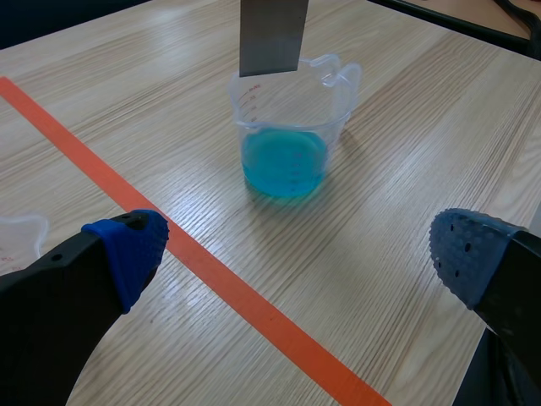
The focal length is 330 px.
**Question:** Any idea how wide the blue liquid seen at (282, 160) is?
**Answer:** Roughly 7 centimetres

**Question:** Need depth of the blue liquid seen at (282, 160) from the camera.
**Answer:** Roughly 25 centimetres

